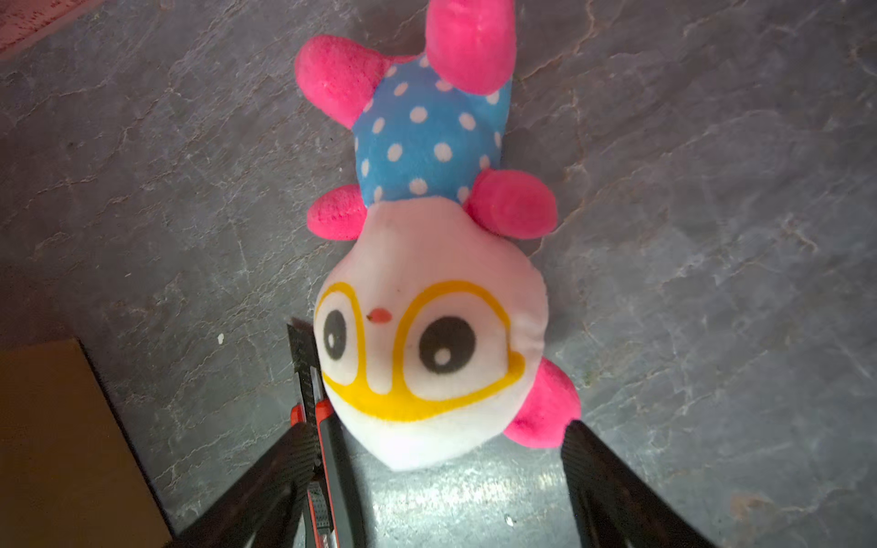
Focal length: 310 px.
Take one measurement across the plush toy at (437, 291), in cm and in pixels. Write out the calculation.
True size ≈ 17.4 cm
Opposite edges: (409, 56), (458, 455)
Size in the image = sqrt((458 - 409)^2 + (455 - 56)^2) = 402 px
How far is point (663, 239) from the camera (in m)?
0.18
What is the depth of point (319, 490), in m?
0.20
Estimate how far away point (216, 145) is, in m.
0.23
